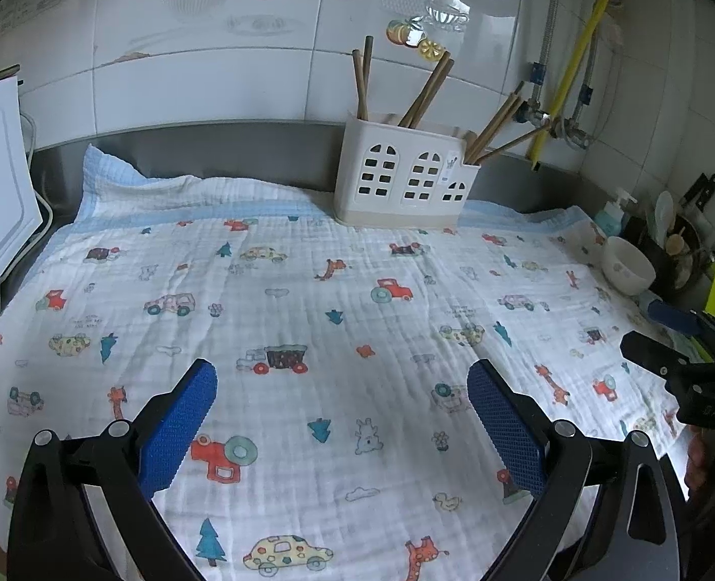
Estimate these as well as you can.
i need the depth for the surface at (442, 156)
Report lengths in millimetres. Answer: 358 mm.
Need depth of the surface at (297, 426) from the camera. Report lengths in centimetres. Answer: 19.8 cm.
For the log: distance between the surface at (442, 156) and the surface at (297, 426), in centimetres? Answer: 33.9 cm.
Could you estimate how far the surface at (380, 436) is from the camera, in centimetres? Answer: 20.3 cm.
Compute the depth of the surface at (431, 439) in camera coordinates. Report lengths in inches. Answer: 8.1 in.
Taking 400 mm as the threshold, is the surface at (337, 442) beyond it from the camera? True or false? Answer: False.
